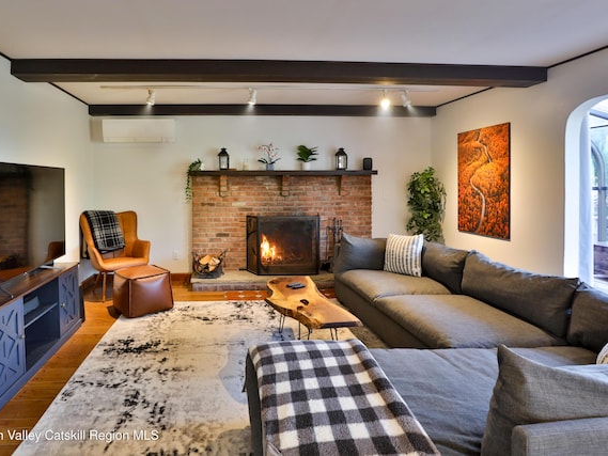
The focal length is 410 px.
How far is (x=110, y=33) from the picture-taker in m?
2.83

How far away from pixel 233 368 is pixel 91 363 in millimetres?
1008

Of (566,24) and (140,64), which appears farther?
(140,64)

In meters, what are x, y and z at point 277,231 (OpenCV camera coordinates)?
(-0.36, 0.04, 5.49)

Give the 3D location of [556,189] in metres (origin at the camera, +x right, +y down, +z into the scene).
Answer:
(2.28, -0.35, 3.69)

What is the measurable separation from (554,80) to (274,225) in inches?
136

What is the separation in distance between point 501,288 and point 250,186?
3.63 m

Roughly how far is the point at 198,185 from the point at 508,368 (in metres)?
4.92

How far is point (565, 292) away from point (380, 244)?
211 centimetres

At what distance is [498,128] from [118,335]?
4263mm

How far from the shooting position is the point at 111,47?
3105mm

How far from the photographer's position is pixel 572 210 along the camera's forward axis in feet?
11.9

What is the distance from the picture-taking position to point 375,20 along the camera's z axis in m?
2.69

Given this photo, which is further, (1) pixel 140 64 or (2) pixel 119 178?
(2) pixel 119 178

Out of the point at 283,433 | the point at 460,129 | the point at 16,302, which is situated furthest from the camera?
the point at 460,129

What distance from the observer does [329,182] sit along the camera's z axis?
18.7 ft

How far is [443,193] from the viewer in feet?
18.2

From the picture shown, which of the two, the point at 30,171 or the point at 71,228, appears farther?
the point at 71,228

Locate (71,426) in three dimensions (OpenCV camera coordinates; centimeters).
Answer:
(-120, 102, 207)

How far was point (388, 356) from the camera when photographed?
1.94 metres

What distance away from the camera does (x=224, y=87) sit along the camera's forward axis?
4.32m

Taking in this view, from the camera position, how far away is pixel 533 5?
246cm

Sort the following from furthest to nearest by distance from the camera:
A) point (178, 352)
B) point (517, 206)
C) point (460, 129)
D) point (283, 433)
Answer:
1. point (460, 129)
2. point (517, 206)
3. point (178, 352)
4. point (283, 433)
